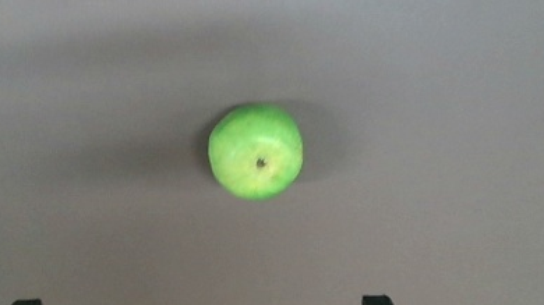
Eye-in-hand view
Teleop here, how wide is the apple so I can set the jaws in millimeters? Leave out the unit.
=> 75
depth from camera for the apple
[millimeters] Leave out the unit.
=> 417
